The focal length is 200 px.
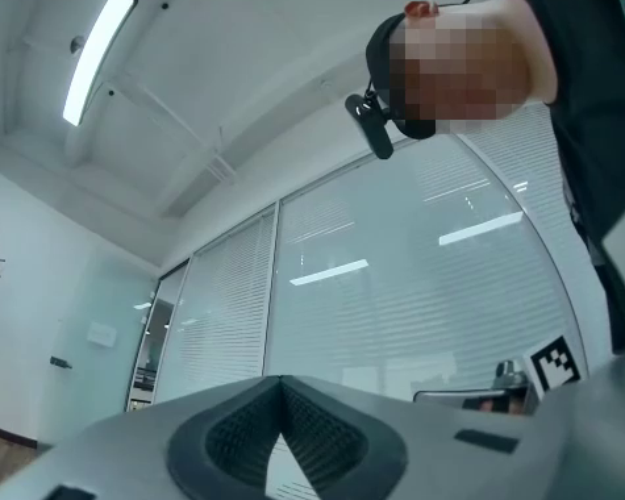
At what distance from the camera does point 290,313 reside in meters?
0.822

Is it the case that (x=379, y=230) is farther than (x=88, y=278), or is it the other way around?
(x=88, y=278)

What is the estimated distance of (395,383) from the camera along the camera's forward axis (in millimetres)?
509

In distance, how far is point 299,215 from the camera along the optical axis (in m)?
1.151

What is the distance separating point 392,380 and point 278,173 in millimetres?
1498

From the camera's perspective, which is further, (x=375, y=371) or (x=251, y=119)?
(x=251, y=119)

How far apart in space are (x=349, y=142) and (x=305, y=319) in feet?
3.625

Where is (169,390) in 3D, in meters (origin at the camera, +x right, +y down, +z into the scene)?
(-0.931, 0.937, 0.910)

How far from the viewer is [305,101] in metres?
1.691

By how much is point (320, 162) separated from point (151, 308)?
234.7 centimetres

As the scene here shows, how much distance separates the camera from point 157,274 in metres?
2.006

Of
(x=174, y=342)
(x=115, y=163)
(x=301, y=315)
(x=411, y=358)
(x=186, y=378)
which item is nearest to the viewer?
(x=411, y=358)

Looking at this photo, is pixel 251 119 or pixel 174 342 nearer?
pixel 174 342

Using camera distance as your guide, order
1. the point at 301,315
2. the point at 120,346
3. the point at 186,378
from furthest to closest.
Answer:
the point at 120,346 > the point at 186,378 > the point at 301,315

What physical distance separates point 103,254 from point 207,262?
4.736 ft

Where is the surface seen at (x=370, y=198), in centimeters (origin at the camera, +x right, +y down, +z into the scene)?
(27.6, -24.7, 94.6)

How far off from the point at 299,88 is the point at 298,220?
1340mm

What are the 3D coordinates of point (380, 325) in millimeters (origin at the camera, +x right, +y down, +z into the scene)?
(233, 245, 628)

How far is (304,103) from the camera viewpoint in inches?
66.95

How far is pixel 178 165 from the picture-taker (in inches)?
78.76

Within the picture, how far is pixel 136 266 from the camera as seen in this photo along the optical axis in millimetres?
1796

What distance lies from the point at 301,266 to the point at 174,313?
1.242 meters

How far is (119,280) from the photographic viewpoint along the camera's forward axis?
1550mm
